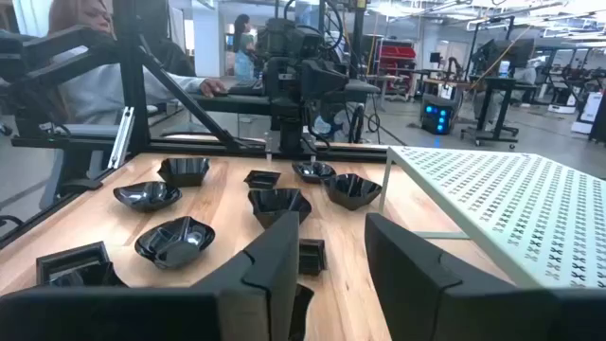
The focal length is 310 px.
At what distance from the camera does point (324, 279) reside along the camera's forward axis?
0.359 m

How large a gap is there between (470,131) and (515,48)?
1103 mm

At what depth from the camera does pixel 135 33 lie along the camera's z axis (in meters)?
0.648

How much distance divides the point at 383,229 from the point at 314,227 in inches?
15.05

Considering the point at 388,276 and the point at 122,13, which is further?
the point at 122,13

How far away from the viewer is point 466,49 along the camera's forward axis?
14.752 feet

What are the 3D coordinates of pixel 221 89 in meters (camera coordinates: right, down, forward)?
(-0.327, -0.339, 1.228)

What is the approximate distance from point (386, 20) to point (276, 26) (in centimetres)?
468.2

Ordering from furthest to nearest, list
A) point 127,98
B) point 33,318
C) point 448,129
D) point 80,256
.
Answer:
point 448,129 > point 127,98 > point 80,256 > point 33,318

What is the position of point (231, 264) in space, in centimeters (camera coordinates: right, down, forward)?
(-1.6, 2.0, 6.7)

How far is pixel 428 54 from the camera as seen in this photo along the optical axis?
4700 mm

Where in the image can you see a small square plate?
(309, 256)

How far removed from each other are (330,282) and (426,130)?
14.740 feet

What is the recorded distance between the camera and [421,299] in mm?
66

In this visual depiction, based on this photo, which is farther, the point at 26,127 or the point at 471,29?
the point at 471,29

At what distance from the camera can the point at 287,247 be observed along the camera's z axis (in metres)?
0.078

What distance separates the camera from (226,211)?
495 mm

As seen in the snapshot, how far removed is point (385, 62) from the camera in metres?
4.529
